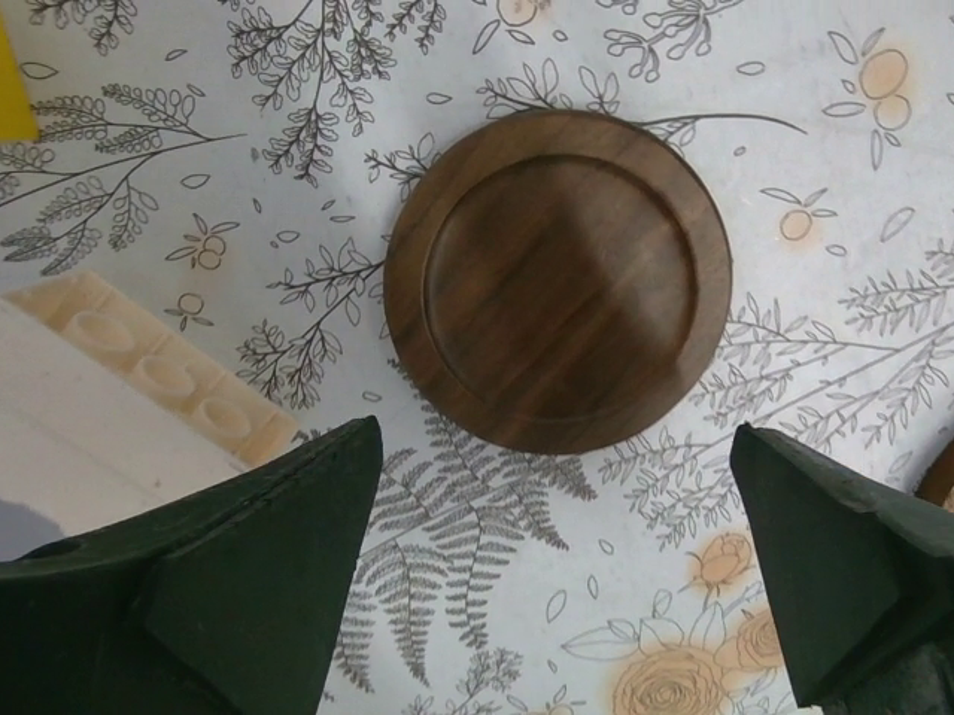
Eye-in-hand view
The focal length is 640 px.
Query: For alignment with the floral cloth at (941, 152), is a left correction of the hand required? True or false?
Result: False
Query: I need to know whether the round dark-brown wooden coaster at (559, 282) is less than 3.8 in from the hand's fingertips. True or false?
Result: True
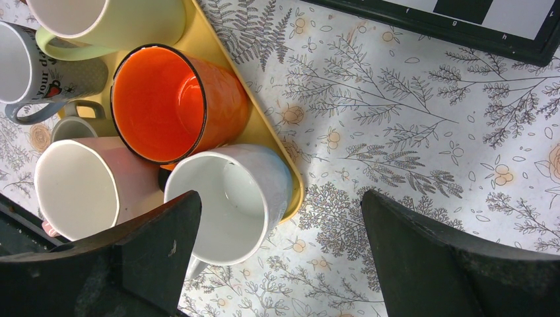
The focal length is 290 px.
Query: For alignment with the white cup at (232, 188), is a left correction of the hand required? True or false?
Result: True
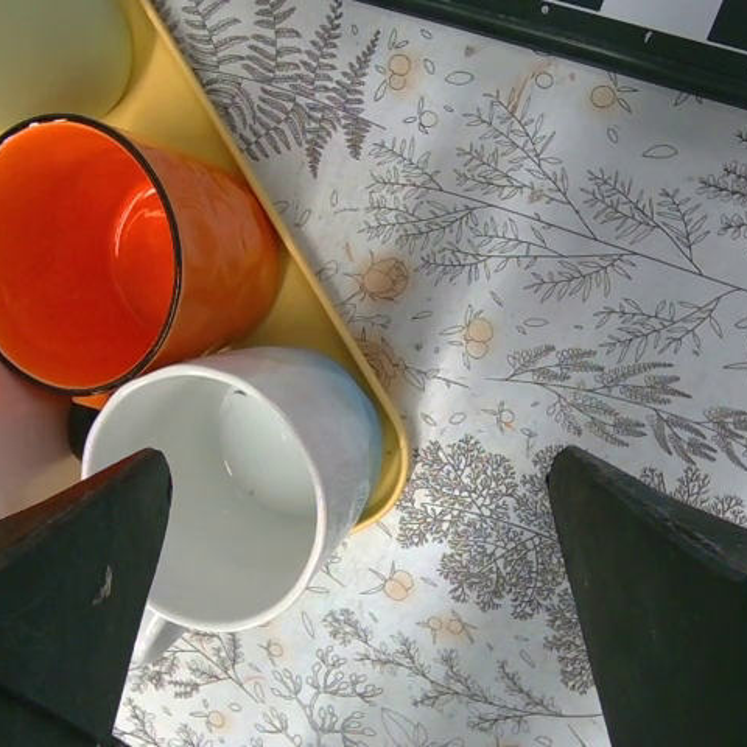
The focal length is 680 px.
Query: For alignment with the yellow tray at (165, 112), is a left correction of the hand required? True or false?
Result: True
